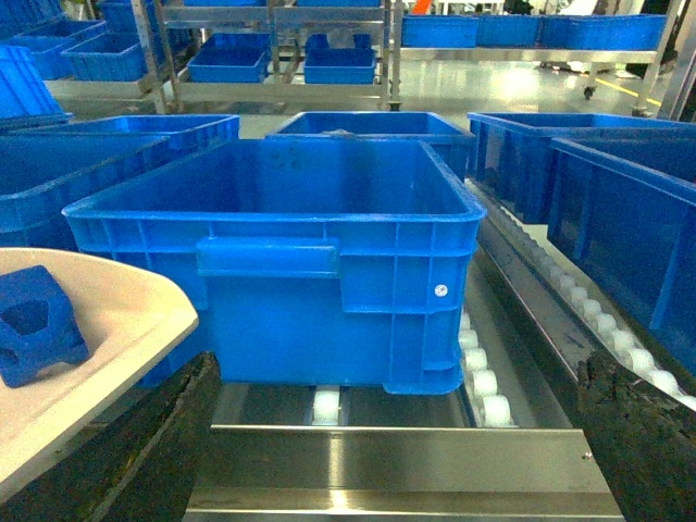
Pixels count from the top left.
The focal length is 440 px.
Input: What's the sideways correction so the jaws line up with the tray @ (110, 327), in cm? A rough figure will do.
Output: Left 19 cm.
Input: If the gripper moves 8 cm in the direction it points, is it still short of the tray @ (110, 327), or not?
Output: Yes.
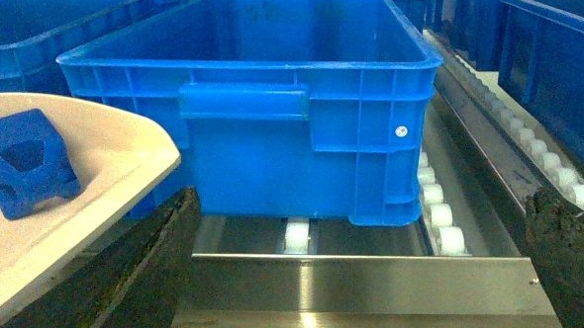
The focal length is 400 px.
Input: What's the sideways correction so the jaws line up with the tray @ (90, 175), in cm? A rough figure will do.
Output: Left 20 cm.
Input: If the gripper moves 7 cm in the direction it points, is it still short of the tray @ (90, 175), or not?
Output: Yes.
